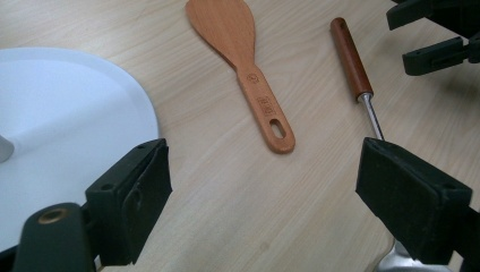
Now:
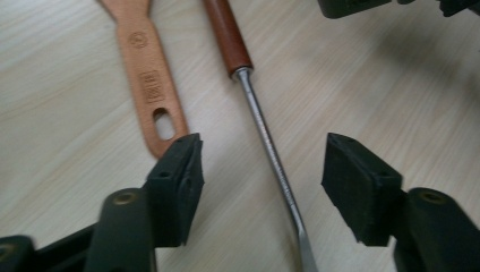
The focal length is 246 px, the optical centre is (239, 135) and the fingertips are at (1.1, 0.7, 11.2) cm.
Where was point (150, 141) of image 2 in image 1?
[270, 139]
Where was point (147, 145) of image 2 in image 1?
[266, 142]
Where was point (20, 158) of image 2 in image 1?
[188, 148]
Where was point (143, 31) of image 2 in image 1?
[254, 73]
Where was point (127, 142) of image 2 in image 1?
[252, 140]
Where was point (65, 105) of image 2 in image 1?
[209, 118]
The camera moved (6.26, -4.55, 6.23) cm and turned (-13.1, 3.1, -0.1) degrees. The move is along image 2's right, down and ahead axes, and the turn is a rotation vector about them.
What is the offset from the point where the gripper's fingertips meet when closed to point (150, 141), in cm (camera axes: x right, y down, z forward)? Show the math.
Match in image 1: (270, 139)
Lens distortion: small
With the camera's turn undone = (270, 139) rotated by (13.1, -3.1, 0.1) degrees = (257, 82)
Shift in x = 257 - 150 = 107 px
Pixels from centre = 257 - 239 = 18 px
Depth = (focal length × move right - pixels from centre × move ahead) / shift = (246 × 6.26 - 18 × 6.23) / 107 = (1539.96 - 112.14) / 107 = 1427.82 / 107 = 13.3 cm
Right of the camera = (x - centre x) × depth / focal length = (150 - 239) × 13.3 / 246 = -4.8 cm
Down from the camera = (y - centre y) × depth / focal length = (141 - 135) × 13.3 / 246 = 0.3 cm
Offset = (right, down, depth) - fingertips = (-4.8, 0.3, 13.3) - (1.1, 0.7, 11.2) = (-5.9, -0.4, 2.1) cm
Would closing now pinch that exact spot? no
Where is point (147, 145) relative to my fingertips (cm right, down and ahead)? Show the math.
Match in image 1: (266, 142)
Lens distortion: small
With the camera's turn undone = (266, 142) rotated by (13.1, -3.1, 0.1) degrees = (253, 85)
Shift in x = 253 - 147 = 106 px
Pixels from centre = 253 - 239 = 14 px
Depth = (focal length × move right - pixels from centre × move ahead) / shift = (246 × 6.26 - 14 × 6.23) / 106 = (1539.96 - 87.22) / 106 = 1452.74 / 106 = 13.7 cm
Right of the camera = (x - centre x) × depth / focal length = (147 - 239) × 13.7 / 246 = -5.1 cm
Down from the camera = (y - centre y) × depth / focal length = (145 - 135) × 13.7 / 246 = 0.6 cm
Offset = (right, down, depth) - fingertips = (-5.1, 0.6, 13.7) - (1.1, 0.7, 11.2) = (-6.2, -0.1, 2.5) cm
Would closing now pinch that exact spot? no
